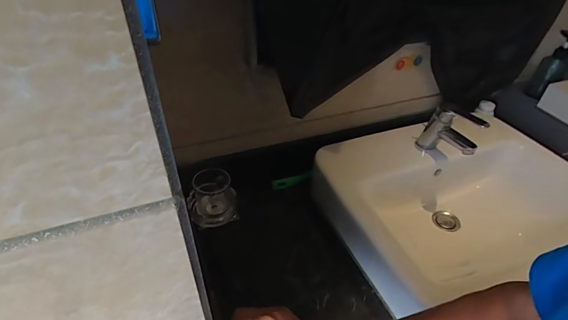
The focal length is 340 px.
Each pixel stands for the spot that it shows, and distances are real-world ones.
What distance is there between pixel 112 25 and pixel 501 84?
1.011 metres

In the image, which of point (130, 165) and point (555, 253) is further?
point (555, 253)

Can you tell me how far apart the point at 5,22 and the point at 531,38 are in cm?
99.9

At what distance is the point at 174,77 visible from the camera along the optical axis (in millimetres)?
618

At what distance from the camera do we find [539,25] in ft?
2.553

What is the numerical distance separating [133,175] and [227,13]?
493 millimetres

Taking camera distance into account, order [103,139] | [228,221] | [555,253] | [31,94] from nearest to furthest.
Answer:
1. [31,94]
2. [103,139]
3. [555,253]
4. [228,221]

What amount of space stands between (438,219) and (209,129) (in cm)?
56.5

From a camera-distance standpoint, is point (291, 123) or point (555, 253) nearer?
point (555, 253)

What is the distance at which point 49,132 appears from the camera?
0.131 meters

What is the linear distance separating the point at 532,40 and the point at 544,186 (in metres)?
0.350

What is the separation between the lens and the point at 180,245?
0.199m

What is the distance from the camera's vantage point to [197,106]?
26.25 inches

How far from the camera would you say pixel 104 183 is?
0.154 metres

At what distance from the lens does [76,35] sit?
115mm

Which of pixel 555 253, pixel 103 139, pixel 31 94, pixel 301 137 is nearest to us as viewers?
pixel 31 94

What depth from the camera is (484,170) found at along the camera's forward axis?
0.806 m

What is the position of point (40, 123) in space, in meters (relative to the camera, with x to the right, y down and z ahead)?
(-0.092, -0.014, 0.128)

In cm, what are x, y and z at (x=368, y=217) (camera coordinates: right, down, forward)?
(16.2, 11.1, 64.8)

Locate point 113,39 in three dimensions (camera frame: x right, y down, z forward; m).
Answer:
(-0.061, -0.043, 0.120)

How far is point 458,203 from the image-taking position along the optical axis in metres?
0.800

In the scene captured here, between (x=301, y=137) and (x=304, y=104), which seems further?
(x=301, y=137)

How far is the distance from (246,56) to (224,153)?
0.699ft
